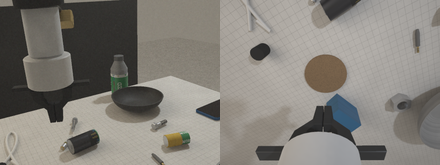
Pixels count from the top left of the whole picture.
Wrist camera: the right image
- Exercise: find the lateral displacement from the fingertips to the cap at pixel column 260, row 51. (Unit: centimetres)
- Left 11.2 cm
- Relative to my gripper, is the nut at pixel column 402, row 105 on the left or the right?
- Right
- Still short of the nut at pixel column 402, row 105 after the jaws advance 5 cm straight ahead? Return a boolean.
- True
